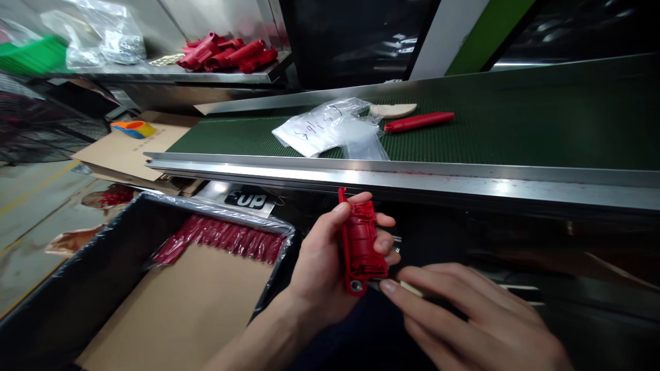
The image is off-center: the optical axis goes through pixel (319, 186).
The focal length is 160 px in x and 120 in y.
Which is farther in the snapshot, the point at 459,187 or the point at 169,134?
the point at 169,134

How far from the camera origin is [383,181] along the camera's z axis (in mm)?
285

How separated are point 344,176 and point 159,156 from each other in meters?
0.61

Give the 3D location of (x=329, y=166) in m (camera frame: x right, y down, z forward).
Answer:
(0.019, -0.053, 0.326)

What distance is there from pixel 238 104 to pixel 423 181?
0.69 metres

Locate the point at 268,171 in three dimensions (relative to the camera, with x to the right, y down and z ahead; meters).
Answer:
(-0.115, -0.045, 0.367)

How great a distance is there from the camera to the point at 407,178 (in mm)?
275

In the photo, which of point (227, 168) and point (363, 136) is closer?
point (363, 136)

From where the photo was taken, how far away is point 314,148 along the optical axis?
0.36m

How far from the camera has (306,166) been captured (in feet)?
1.14

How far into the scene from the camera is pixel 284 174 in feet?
1.15

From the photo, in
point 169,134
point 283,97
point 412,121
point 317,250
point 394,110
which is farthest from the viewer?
point 169,134

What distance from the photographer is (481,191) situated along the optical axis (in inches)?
9.40

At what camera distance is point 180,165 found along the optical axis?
0.47 meters

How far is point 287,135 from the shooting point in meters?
0.41

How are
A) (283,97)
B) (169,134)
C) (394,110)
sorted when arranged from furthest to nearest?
1. (169,134)
2. (283,97)
3. (394,110)

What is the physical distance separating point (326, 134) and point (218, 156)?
298 mm

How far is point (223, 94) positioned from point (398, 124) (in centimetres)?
75.1

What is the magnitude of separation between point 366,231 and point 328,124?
345 millimetres

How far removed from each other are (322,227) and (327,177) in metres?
0.19

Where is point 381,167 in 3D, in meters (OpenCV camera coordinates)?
(0.110, -0.044, 0.292)

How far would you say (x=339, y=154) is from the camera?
34.5 centimetres

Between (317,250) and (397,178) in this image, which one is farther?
(397,178)
